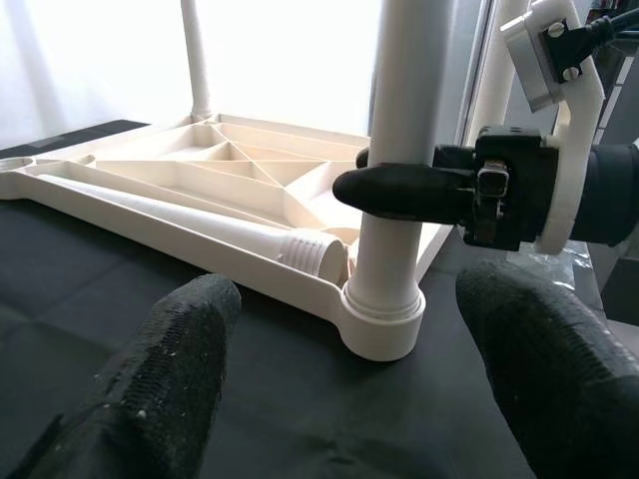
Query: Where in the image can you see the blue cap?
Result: not in the image
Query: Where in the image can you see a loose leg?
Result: <191, 223>
